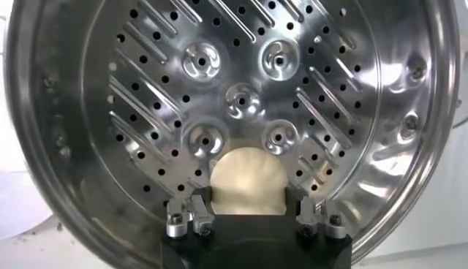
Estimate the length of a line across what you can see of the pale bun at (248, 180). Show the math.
Physical size ≈ 7.5 cm
Edges: (210, 180), (287, 180)
Size in the image = 287 - 210 = 77 px
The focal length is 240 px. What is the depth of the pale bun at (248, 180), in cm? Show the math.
Depth = focal length · physical size / size in the image = 240 · 7.5 / 77 = 23.4 cm
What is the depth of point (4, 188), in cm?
34.8
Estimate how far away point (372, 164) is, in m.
0.238
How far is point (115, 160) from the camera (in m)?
0.214
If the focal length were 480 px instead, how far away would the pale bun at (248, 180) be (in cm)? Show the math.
Depth = focal length · physical size / size in the image = 480 · 7.5 / 77 = 46.8 cm
